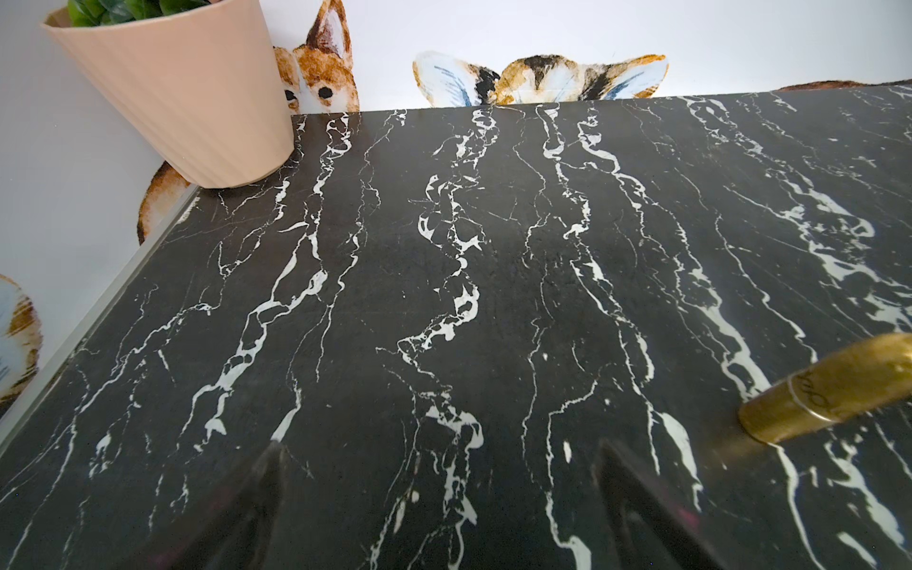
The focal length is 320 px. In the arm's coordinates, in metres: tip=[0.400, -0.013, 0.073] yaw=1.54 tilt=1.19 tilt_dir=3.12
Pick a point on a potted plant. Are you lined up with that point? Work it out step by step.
Potted plant: pixel (178, 60)
Spot straight below the gripper: (451, 497)
Gap right in the picture ≈ -0.175 m
Gap up in the picture ≈ 0.216 m
Picture right, in the arm's axes = (cos(yaw), sin(yaw)) = (cos(1.54), sin(1.54)) = (0.031, 1.000)
Picture up, in the arm's axes = (-sin(yaw), cos(yaw)) = (-1.000, 0.031)
Move = gap right × picture right + gap up × picture up = -0.175 × (0.031, 1.000) + 0.216 × (-1.000, 0.031) = (-0.221, -0.168) m
Goal = tip + move = (0.400, -0.013) + (-0.221, -0.168) = (0.179, -0.181) m
Distance to move = √((-0.221)² + (-0.168)²) = 0.278 m
Lined up (within 0.02 m)? 0.278 ≥ 0.02, so no
